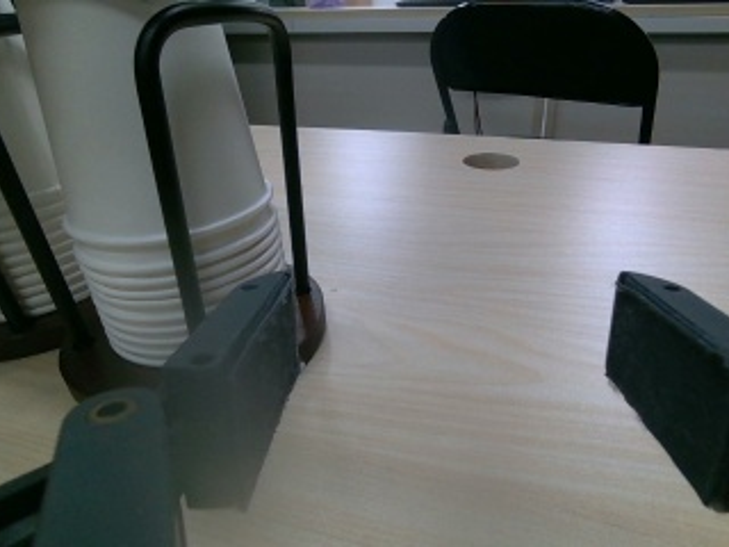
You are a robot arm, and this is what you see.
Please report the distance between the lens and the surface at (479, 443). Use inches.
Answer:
About 6.4 in
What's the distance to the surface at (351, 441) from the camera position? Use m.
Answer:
About 0.170 m
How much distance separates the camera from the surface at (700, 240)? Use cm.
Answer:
About 27.5 cm
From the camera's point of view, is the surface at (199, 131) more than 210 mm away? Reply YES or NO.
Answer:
NO
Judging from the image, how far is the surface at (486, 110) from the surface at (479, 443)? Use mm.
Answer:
About 1449 mm
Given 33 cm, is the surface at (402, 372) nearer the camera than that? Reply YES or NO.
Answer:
YES
